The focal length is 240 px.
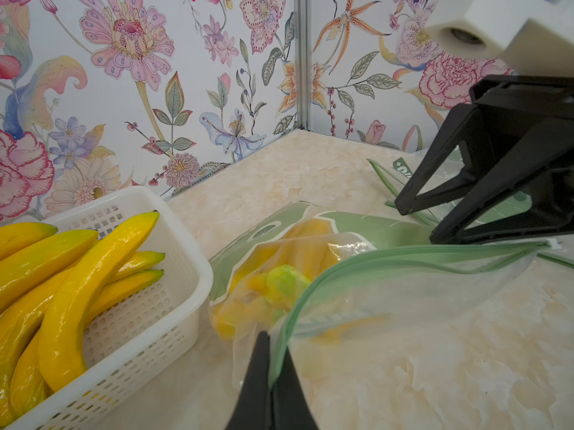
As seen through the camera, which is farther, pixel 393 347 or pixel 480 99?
pixel 393 347

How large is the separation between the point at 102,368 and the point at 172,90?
48.3 centimetres

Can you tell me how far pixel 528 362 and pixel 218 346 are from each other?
32.3 centimetres

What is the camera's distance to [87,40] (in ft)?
1.173

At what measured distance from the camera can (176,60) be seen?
47.2 centimetres

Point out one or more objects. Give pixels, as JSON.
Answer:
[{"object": "small white slider", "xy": [552, 244]}]

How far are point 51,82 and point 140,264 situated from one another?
310 millimetres

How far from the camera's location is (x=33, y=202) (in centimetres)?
37.3

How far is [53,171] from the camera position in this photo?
379 mm

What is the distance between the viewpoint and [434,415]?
0.232m

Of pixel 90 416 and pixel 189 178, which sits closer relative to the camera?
pixel 90 416

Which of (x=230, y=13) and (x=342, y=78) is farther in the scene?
(x=342, y=78)

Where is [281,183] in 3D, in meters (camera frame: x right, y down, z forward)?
(-0.015, -0.068, 0.546)

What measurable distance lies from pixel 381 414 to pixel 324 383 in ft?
0.178

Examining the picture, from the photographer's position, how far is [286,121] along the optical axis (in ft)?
2.628

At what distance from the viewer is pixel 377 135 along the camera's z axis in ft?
2.404

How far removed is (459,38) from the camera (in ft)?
0.433

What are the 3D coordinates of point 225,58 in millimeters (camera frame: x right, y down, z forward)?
(-147, -349, 556)
